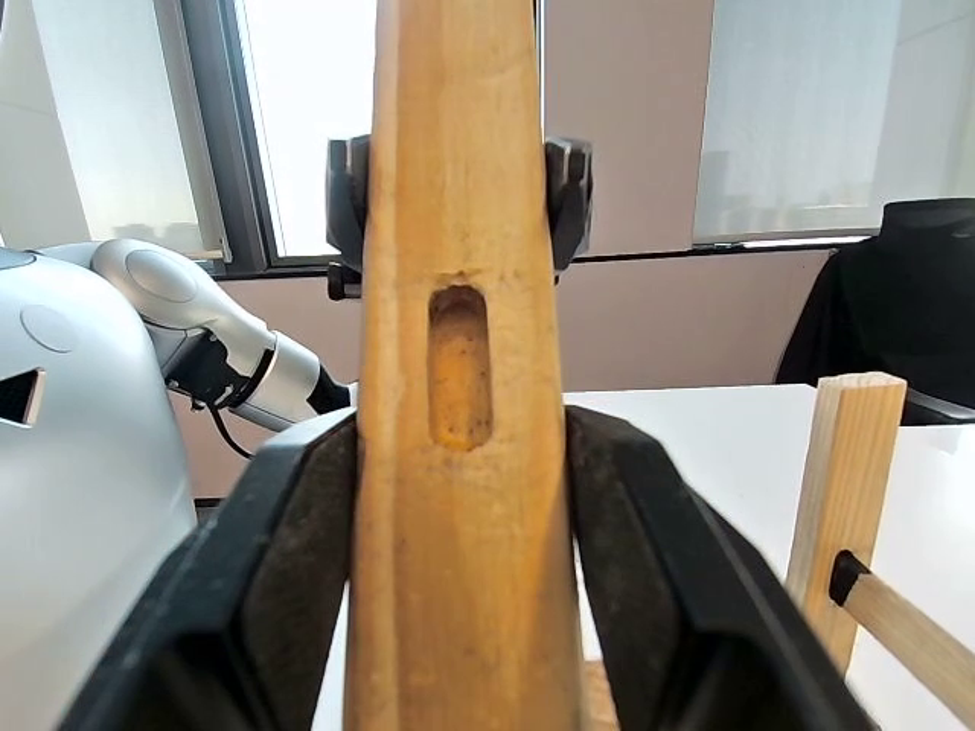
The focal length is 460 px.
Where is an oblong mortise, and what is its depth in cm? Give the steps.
Position in the image: (459, 349)
Endpoints: (456, 286), (461, 449)
Apparent size = √((461 - 456)² + (449 - 286)²) = 163 px
Real size ≈ 3.4 cm
Distance from the camera = focal length × real size / apparent size = 460 × 3.4 / 163 = 9.6 cm
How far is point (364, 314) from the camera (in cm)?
9.8
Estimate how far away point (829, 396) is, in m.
0.223
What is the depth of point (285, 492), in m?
0.066
